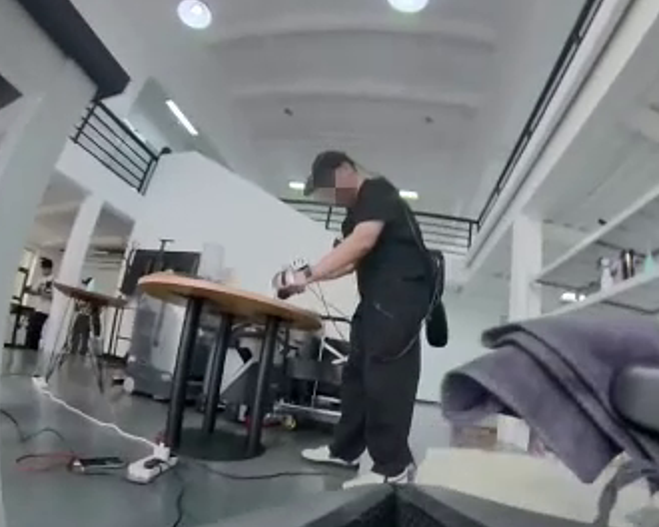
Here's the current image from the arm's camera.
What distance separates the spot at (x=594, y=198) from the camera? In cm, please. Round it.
about 241 cm
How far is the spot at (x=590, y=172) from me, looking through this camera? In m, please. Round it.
about 2.08 m
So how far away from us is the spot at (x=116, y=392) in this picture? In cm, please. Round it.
about 213 cm
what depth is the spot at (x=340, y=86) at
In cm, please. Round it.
about 586 cm
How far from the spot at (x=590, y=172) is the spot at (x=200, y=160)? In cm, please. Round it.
about 543 cm
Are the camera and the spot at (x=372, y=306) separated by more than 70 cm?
yes
